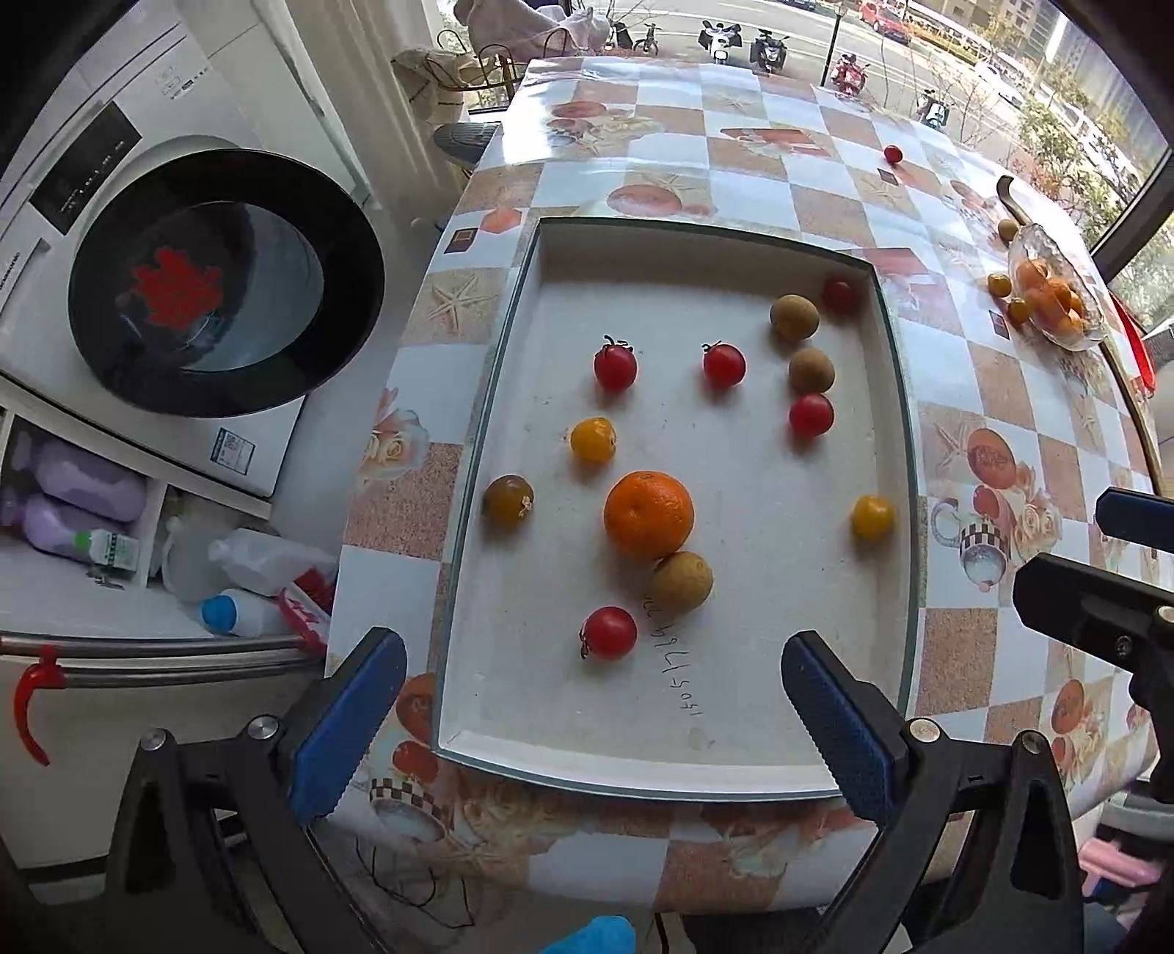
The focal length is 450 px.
A person faces the camera. To push the red tomato at column 609, row 630 toward the brown fruit at column 808, row 372, which way should they slide it, their right or left? Left
After the wrist spins the camera 360 degrees about its viewing axis, where does the brown fruit at column 808, row 372 appear, left or right? Right
